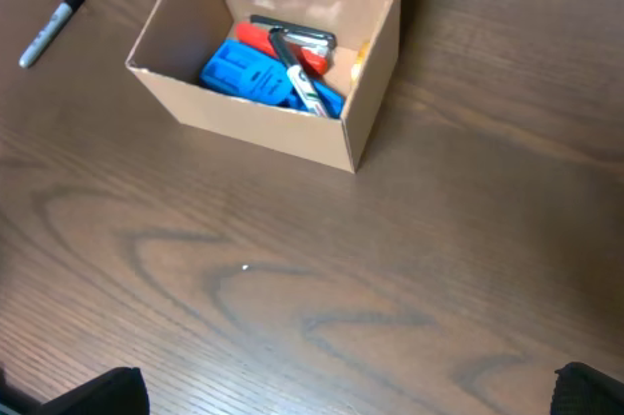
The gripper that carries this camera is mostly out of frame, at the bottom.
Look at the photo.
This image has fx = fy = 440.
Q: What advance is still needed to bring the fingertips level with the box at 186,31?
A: Approximately 377 millimeters.
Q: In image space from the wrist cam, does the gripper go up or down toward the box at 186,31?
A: Camera frame says up.
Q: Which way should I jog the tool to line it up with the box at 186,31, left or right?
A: left
